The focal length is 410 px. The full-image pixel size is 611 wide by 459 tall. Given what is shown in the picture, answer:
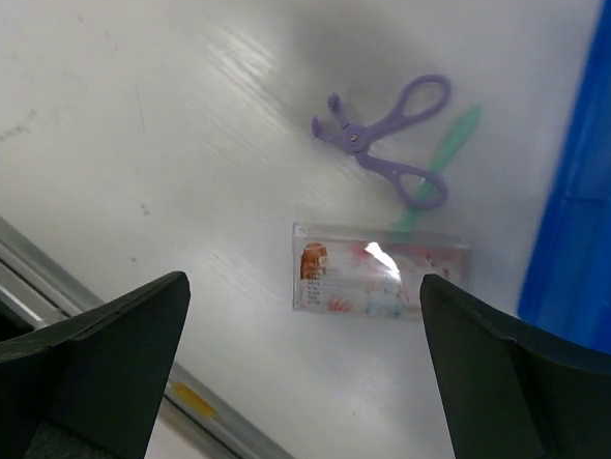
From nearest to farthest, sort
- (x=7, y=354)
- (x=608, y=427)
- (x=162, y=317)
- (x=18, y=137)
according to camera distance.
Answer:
(x=608, y=427), (x=7, y=354), (x=162, y=317), (x=18, y=137)

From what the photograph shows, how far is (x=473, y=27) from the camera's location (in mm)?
254

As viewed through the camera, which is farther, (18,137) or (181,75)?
(18,137)

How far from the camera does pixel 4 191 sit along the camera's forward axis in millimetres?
330

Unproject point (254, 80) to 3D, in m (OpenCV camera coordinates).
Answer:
(-0.035, -0.104, 0.283)

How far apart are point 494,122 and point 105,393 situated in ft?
0.848

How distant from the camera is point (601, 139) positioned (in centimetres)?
20.5

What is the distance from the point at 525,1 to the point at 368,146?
13.2cm

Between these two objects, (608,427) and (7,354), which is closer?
(608,427)

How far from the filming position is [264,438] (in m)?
0.315

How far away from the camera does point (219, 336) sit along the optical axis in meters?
0.310

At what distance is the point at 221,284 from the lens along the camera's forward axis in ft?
1.000

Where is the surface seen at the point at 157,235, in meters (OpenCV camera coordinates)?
(-0.111, 0.005, 0.310)

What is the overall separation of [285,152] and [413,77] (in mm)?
99

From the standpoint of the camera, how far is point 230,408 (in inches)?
12.46

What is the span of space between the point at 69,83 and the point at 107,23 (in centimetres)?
5.3

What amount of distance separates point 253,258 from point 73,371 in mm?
216

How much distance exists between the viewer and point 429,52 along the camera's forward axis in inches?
10.27

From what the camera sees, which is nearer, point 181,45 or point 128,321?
point 128,321

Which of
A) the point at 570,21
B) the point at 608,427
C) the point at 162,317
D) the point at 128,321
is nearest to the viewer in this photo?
the point at 608,427

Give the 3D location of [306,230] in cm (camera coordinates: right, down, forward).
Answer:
(0.1, 0.1, 28.3)

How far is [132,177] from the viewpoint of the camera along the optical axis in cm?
30.8

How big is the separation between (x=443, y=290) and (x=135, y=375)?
91 mm
